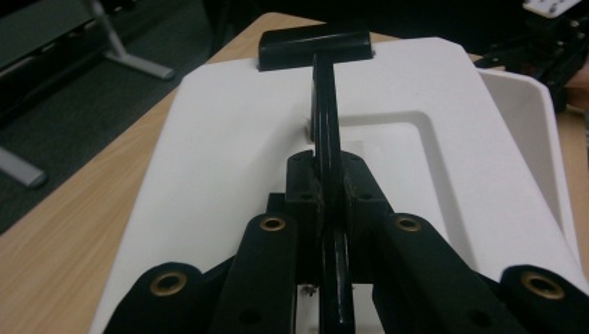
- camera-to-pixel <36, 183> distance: 46.9 inches.
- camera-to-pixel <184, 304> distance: 2.1 inches.
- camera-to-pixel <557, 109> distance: 15.5 inches.
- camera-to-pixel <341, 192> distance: 3.5 inches.
